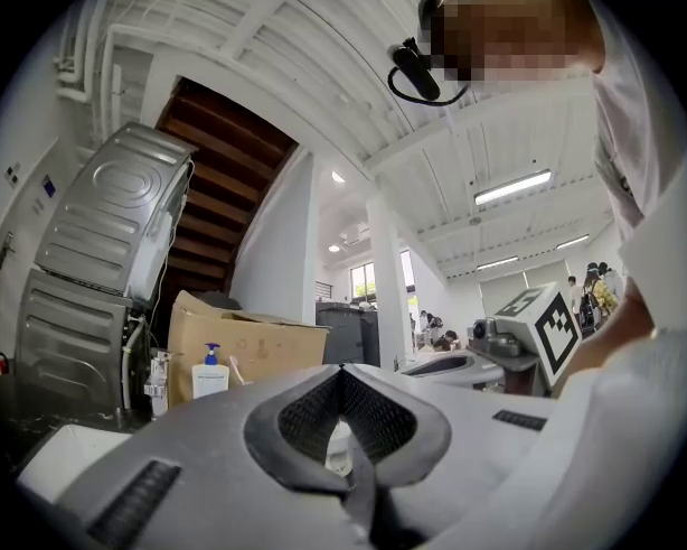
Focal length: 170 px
> How far from the camera would you say pixel x=216, y=224 is? Roughly is fine. Answer in a sentence.
The distance between the lens and pixel x=216, y=224 is 1.8 meters.
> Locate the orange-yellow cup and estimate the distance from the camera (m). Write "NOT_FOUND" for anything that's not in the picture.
NOT_FOUND
> the depth at the pump bottle? Roughly is fine. Answer in a sentence. Write "NOT_FOUND" for anything that's not in the picture.
Along the camera's viewing axis, the pump bottle is 0.3 meters out.
